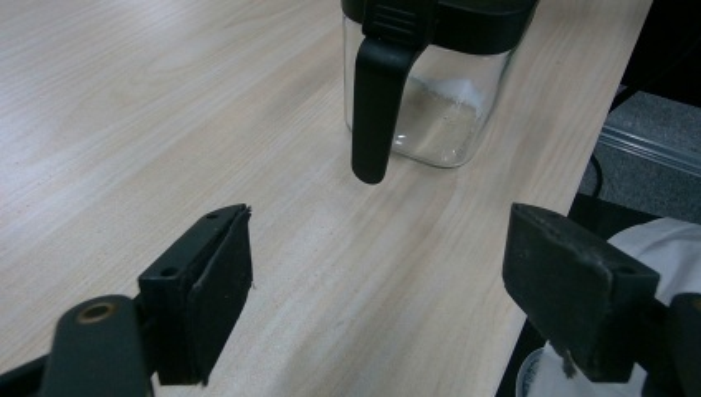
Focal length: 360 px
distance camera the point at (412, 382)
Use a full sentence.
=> From the viewpoint of this photo, the point at (412, 382) is 128 millimetres away.
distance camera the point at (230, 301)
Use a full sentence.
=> From the viewpoint of this photo, the point at (230, 301) is 83 millimetres away.
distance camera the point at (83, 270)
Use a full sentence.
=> From the viewpoint of this photo, the point at (83, 270) is 154 millimetres away.
